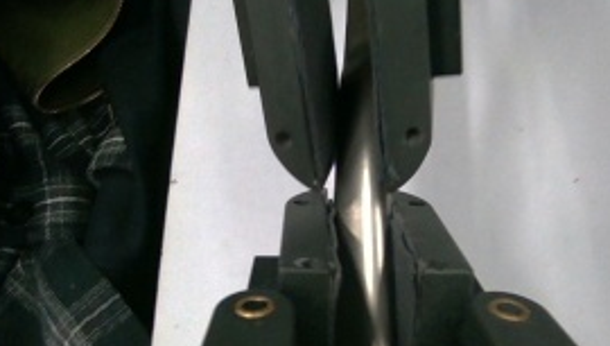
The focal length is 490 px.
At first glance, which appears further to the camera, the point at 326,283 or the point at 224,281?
the point at 224,281

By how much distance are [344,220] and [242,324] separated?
0.030 meters

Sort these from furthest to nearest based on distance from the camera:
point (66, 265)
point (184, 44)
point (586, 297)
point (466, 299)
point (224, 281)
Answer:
1. point (184, 44)
2. point (66, 265)
3. point (224, 281)
4. point (586, 297)
5. point (466, 299)

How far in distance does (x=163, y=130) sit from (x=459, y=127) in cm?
15.3

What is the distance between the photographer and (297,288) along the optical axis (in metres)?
0.070

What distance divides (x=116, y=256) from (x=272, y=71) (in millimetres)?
191

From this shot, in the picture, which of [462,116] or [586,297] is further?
[462,116]

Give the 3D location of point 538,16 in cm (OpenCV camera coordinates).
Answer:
(7.8, -5.2, 16.5)

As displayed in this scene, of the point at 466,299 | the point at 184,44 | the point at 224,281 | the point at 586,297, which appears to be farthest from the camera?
the point at 184,44

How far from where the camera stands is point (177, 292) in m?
0.158

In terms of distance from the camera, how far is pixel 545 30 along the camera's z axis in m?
0.163

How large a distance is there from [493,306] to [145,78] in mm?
228

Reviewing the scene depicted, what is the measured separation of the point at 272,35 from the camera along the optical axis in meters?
0.074

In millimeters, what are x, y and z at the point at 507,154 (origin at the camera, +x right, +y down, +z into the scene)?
(62, -5, 151)

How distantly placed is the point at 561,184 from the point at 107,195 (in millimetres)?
207

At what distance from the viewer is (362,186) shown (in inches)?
3.32

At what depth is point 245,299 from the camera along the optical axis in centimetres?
6.6

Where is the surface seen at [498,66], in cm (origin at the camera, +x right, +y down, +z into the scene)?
(6.3, -3.5, 16.2)

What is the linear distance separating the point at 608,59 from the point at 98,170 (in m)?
0.227

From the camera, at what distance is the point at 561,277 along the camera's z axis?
0.447 ft

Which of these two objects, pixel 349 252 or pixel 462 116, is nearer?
pixel 349 252

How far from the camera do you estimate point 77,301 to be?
0.236 metres

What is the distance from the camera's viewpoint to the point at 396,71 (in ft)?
0.231
